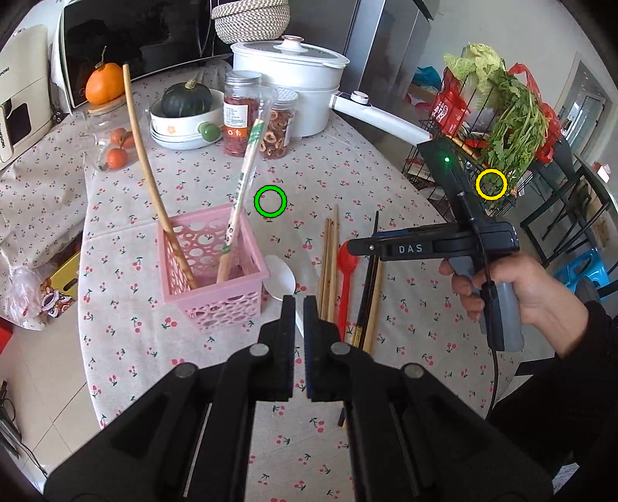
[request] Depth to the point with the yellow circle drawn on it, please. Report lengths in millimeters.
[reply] 351
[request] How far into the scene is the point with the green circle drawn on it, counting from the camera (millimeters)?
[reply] 341
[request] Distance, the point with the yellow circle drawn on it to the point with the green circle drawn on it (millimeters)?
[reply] 434
